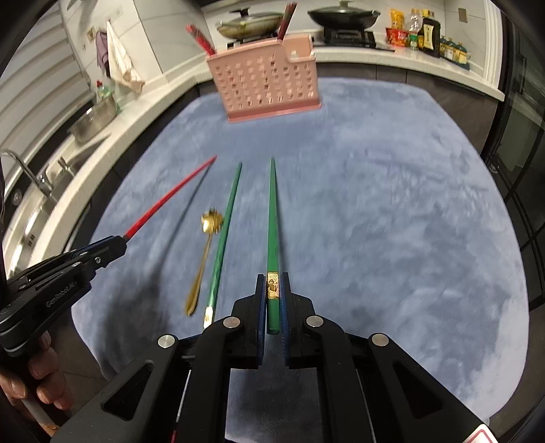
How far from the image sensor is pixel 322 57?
1.709 feet

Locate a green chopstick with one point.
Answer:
(272, 218)

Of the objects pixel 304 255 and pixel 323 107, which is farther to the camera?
pixel 323 107

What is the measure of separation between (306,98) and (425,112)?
0.841ft

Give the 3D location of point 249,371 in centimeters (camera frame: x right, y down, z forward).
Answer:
(-2.1, 12.1, 14.9)

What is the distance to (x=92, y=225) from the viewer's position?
34.4 centimetres

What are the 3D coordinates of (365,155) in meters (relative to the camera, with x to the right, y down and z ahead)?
(0.125, -0.101, 0.258)

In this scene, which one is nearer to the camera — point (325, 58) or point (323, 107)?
point (323, 107)

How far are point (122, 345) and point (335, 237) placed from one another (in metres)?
0.278

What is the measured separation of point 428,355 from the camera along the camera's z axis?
0.392 feet

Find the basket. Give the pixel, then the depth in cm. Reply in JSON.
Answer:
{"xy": [268, 89], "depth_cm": 31.5}

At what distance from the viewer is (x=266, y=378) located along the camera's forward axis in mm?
144

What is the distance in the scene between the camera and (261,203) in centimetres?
24.6

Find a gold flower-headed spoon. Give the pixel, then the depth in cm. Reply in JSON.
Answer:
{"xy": [204, 252], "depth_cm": 22.5}

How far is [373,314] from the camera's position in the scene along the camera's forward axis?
0.155 m

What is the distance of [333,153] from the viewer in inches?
10.61

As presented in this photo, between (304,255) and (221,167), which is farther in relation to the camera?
(221,167)

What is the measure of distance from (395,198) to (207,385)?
0.796 feet

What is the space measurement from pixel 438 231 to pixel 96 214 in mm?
614

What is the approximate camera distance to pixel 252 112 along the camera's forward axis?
0.359 m
